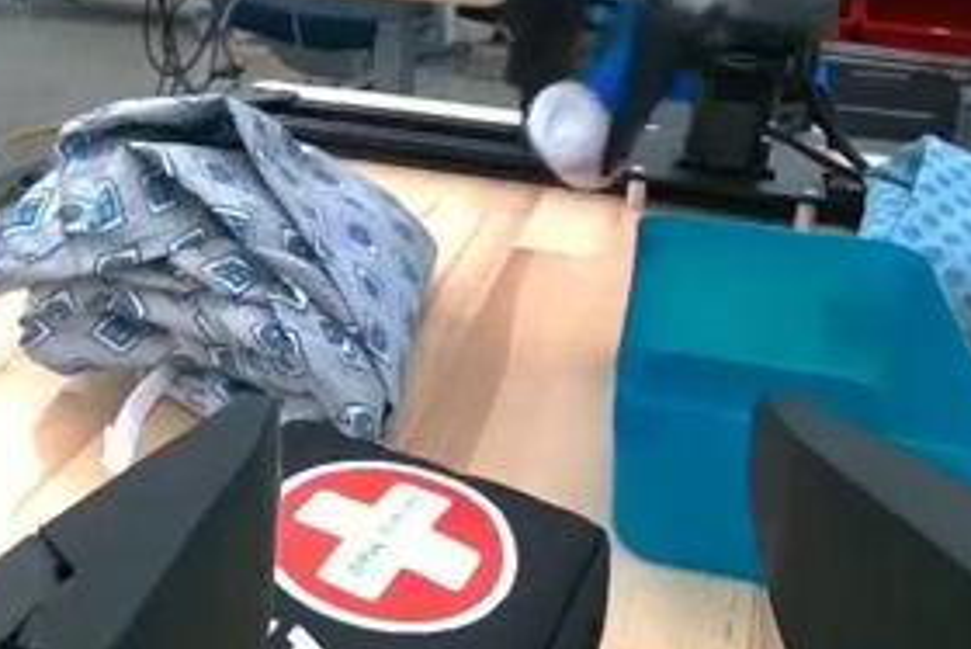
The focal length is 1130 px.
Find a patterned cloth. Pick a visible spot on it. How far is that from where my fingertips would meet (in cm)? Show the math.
Where the fingertips would meet: at (508, 455), depth ≈ 11.0 cm
Patterned cloth: at (199, 248), depth ≈ 43.6 cm
Ahead = object depth − fingertip depth = 43.6 − 11.0 = 32.6 cm
Right of the fingertips ≈ -9.0 cm
Down from the fingertips ≈ -2.3 cm
Straight-line distance = √(ahead² + right² + down²) = √(32.6² + (-9.0)² + (-2.3)²) = 33.9 cm
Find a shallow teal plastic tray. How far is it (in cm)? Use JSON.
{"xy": [778, 314], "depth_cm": 52.1}
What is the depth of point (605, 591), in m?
0.307
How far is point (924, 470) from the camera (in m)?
0.086
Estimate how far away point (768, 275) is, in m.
0.517
